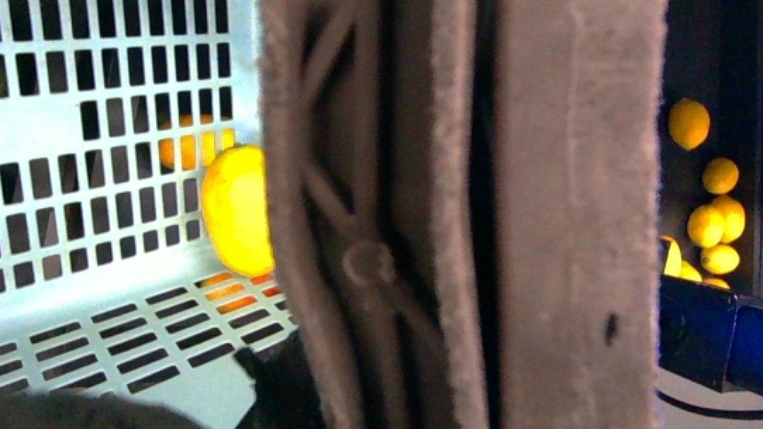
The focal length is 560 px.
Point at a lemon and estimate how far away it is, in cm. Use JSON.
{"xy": [238, 210], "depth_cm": 32.8}
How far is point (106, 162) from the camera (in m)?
0.314
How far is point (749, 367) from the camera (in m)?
0.280
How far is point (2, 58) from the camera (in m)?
0.279
